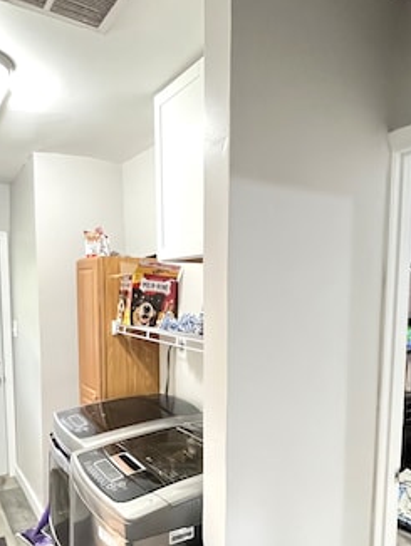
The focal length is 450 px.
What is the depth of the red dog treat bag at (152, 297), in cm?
224.4
